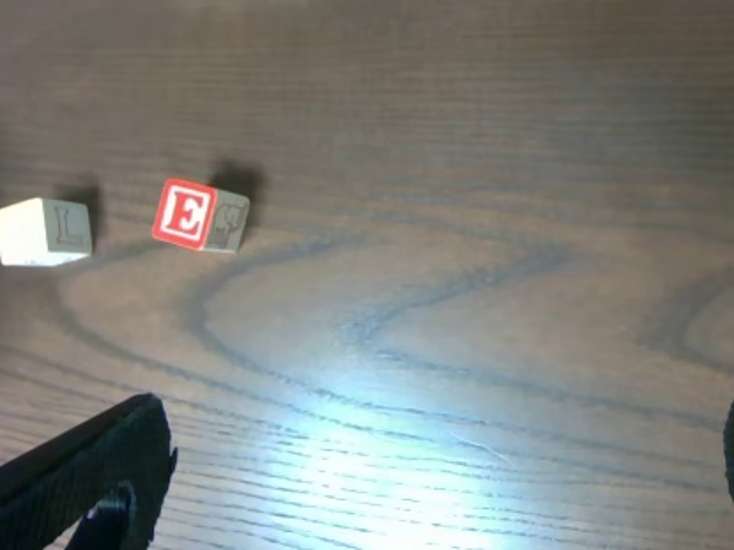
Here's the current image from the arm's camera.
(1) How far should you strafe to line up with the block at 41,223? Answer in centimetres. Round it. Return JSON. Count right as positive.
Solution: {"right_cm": -20}
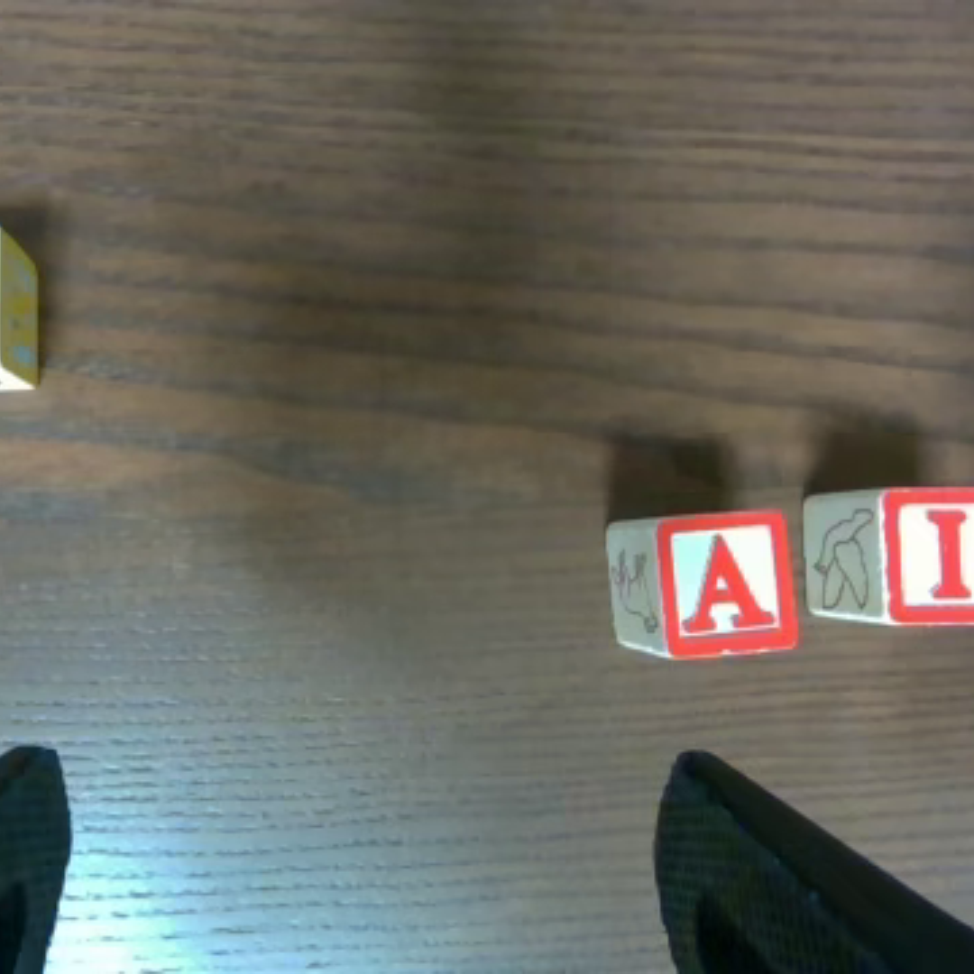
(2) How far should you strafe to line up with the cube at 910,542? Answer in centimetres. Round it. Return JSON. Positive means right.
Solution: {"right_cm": 12}
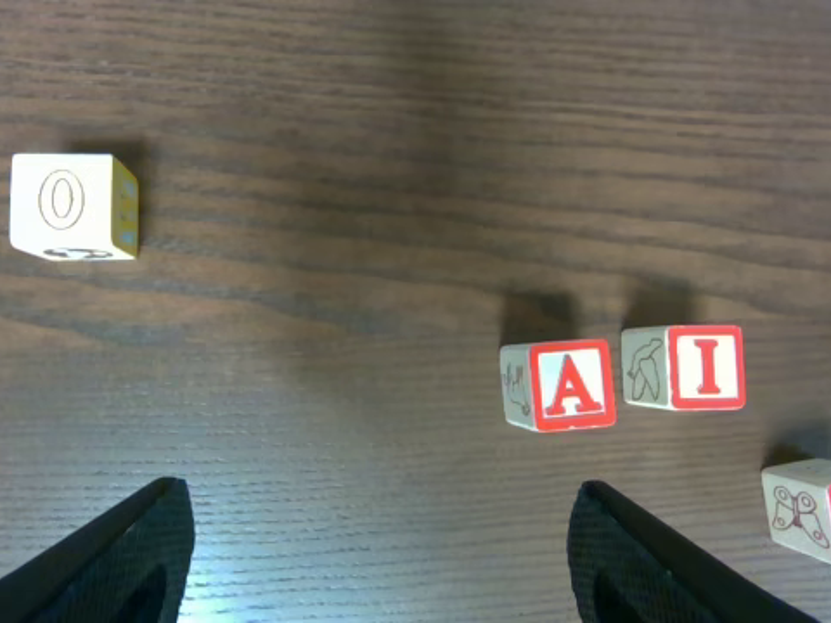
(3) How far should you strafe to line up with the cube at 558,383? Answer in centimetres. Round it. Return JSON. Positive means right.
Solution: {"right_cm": 6}
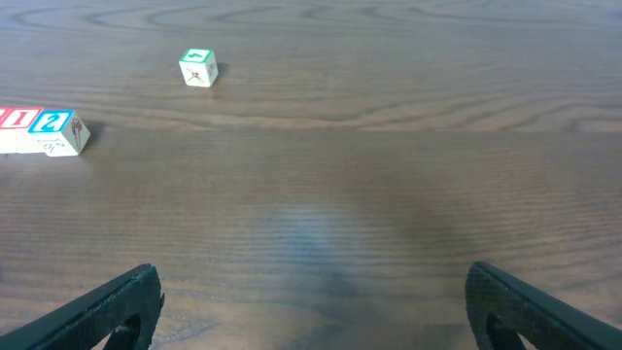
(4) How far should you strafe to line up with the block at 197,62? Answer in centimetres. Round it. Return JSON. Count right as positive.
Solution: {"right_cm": -12}
